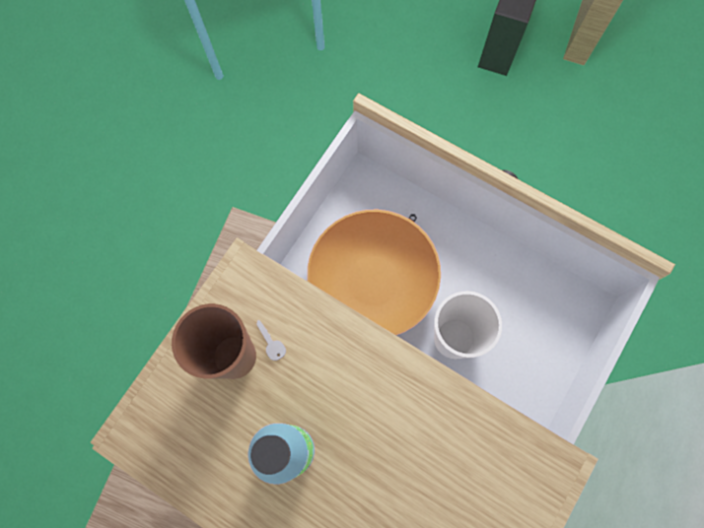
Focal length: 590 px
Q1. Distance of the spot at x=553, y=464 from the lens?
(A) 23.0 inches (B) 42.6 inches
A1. A

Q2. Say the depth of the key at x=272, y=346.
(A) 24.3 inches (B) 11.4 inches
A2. A

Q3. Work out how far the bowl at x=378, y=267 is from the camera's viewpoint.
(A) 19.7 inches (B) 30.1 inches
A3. B

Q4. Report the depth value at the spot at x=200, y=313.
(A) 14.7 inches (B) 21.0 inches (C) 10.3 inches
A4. B

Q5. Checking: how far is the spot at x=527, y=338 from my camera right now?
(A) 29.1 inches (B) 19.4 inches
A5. A

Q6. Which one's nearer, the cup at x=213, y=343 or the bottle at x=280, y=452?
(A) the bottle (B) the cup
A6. A

